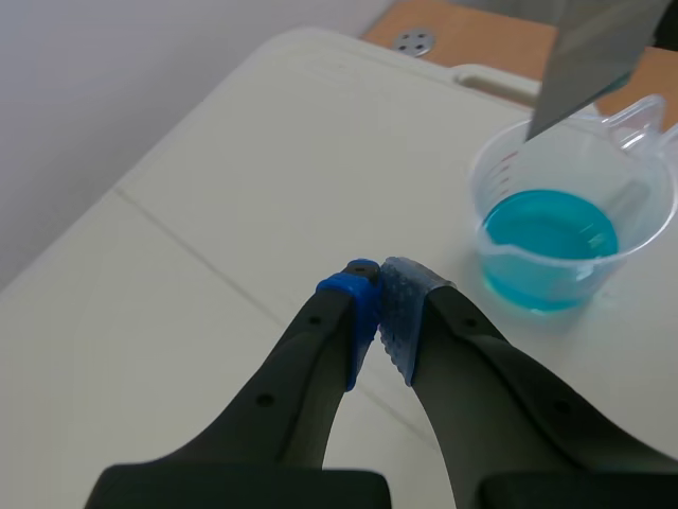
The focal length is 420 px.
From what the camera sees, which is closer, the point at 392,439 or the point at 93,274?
the point at 392,439

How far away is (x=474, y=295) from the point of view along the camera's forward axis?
0.270m

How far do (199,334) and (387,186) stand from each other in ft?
0.595

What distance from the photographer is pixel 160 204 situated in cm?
38.0

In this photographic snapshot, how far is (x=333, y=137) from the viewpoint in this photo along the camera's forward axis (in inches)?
14.45

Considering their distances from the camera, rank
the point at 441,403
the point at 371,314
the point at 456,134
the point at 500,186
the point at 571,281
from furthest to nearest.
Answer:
the point at 456,134
the point at 500,186
the point at 571,281
the point at 371,314
the point at 441,403

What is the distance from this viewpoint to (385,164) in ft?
1.109

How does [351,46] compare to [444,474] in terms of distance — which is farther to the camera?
[351,46]

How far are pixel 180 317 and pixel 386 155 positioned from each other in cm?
20.7

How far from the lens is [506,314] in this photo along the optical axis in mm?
259

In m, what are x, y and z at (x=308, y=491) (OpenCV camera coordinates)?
(-0.003, 0.023, 0.042)

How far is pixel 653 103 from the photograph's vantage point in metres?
0.223

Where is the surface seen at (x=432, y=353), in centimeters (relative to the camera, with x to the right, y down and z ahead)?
(2.0, 2.0, 9.1)

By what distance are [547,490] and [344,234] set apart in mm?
277

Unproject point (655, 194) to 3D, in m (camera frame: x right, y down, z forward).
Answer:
(0.161, -0.035, 0.213)

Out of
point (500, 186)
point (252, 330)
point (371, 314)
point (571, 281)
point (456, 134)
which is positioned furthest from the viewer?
point (456, 134)

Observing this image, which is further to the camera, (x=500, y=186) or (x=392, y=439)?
(x=500, y=186)

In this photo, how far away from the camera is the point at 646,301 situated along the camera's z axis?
24.3 cm

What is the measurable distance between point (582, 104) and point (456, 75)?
253mm

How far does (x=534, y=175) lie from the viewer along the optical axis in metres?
0.270

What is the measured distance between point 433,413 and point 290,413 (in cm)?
4.4

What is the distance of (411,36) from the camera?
82.7 centimetres
